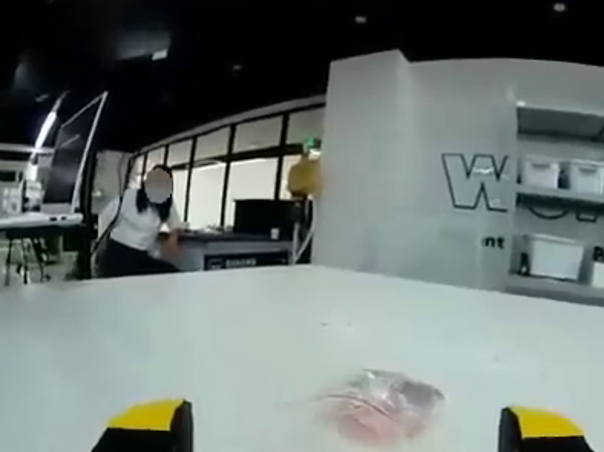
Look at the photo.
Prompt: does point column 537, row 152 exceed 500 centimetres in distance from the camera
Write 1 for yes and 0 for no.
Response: 0

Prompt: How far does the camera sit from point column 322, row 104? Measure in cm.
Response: Depth: 396 centimetres.

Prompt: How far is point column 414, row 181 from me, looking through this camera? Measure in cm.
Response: I'd estimate 271 centimetres.

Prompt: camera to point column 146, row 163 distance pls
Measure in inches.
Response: Close to 217 inches.

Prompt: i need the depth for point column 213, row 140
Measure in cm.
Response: Approximately 499 centimetres.

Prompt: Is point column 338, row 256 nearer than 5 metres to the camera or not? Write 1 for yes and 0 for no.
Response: 1

